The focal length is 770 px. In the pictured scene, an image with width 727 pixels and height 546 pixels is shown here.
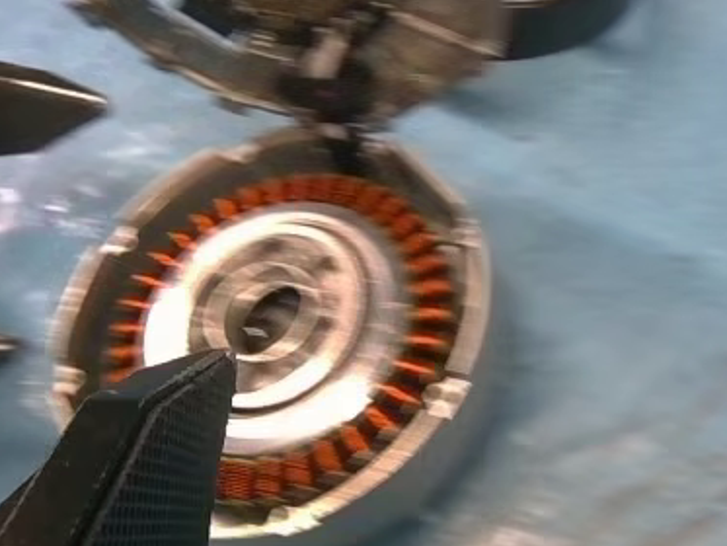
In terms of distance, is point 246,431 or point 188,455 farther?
point 246,431

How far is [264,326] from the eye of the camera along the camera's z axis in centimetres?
17.3

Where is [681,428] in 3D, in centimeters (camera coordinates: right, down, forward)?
(7.0, 3.4, 16.4)

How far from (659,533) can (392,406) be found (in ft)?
0.203

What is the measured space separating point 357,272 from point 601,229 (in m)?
0.070

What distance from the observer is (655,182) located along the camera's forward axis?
0.199 meters

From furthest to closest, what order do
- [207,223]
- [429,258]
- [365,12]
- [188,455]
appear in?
[207,223] → [429,258] → [365,12] → [188,455]

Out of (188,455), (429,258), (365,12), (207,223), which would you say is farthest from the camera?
(207,223)

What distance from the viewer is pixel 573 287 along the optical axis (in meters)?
0.190

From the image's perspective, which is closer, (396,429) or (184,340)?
(396,429)

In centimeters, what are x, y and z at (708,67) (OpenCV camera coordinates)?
(9.8, -5.8, 21.3)

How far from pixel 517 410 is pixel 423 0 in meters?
0.094

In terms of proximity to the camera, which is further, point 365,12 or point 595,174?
point 595,174

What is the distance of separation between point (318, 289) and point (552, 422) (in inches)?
2.42

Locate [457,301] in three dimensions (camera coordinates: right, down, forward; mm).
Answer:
(20, 6, 163)

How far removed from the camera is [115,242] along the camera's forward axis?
7.53 inches

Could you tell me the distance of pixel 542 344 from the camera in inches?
7.27

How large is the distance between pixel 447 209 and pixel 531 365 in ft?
0.144

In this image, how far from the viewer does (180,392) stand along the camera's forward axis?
0.286ft

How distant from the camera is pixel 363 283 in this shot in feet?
0.545

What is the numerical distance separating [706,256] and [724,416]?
1.61 inches

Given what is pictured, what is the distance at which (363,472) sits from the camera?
149mm

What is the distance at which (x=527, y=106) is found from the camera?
22.7 cm
